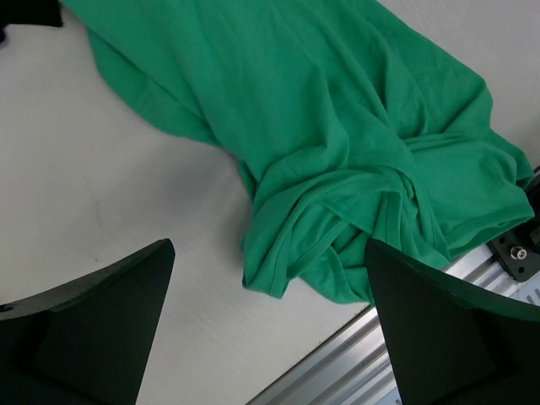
Spatially speaking, is the gripper on the right-hand side of the black garment @ (32, 17)? Return a boolean.
True
The black garment @ (32, 17): which way does the green garment @ (353, 124) have to move to get there, right or left?
left
Which direction on screen, down or up, brings the green garment @ (353, 124) to the black garment @ (32, 17)?
up
